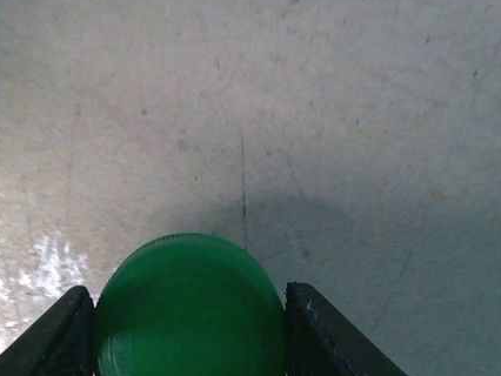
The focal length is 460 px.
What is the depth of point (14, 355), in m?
0.07
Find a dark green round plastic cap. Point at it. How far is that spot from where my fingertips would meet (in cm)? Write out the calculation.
Where the fingertips would meet: at (190, 309), depth ≈ 9.6 cm
Dark green round plastic cap: at (189, 324), depth ≈ 8.8 cm
Ahead = object depth − fingertip depth = 8.8 − 9.6 = -0.8 cm
Right of the fingertips ≈ 0.0 cm
Down from the fingertips ≈ 0.0 cm
Straight-line distance = √(ahead² + right² + down²) = √((-0.8)² + 0.0² + 0.0²) = 0.8 cm
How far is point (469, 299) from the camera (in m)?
0.12
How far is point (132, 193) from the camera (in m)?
0.13
